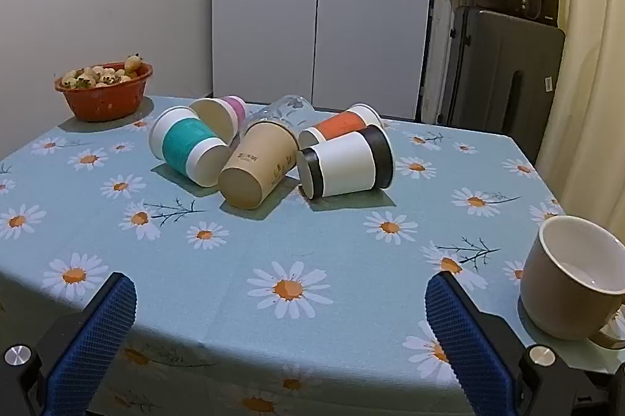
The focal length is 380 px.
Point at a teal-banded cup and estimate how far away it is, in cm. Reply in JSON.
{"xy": [180, 139], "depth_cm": 42.0}
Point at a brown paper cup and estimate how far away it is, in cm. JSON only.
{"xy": [263, 156], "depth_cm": 38.6}
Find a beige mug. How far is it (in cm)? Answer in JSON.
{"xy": [584, 268], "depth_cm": 25.5}
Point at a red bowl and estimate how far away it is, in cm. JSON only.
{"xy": [104, 103], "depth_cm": 57.8}
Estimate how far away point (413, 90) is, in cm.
166.8
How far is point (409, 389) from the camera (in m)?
0.214
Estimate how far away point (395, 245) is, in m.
0.344
